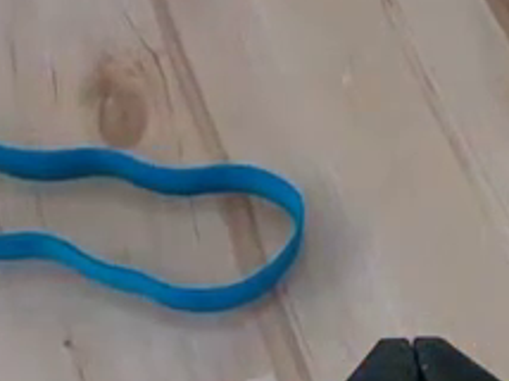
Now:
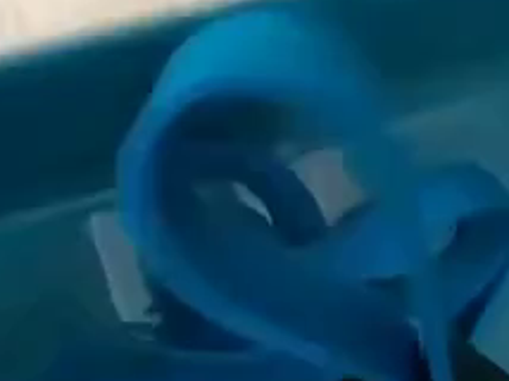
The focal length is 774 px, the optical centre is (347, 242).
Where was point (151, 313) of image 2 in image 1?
out of view
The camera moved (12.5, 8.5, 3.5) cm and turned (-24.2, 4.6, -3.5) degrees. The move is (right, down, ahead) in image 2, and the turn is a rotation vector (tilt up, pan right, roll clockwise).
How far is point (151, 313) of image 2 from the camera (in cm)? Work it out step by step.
In image 1: out of view, so can't triangulate
Depth by eye ≈ 21.0 cm
